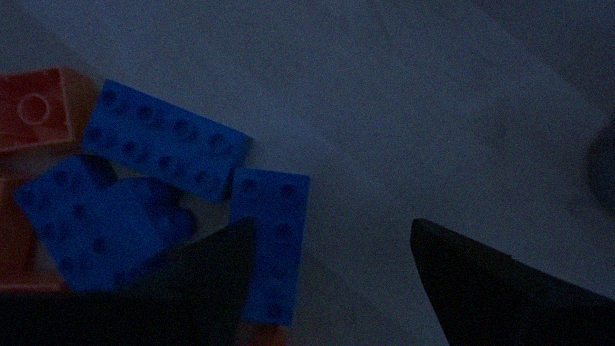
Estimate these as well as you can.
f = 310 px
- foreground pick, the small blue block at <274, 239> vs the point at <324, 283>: the small blue block at <274, 239>
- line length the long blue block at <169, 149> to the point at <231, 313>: 3.2 inches
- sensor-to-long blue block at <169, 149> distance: 5.2 inches
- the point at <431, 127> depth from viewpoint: 5.9 inches
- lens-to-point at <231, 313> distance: 3.1 inches
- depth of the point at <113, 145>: 5.2 inches
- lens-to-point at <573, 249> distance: 5.9 inches
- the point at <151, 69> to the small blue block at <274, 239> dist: 4.0 inches
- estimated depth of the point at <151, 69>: 6.0 inches
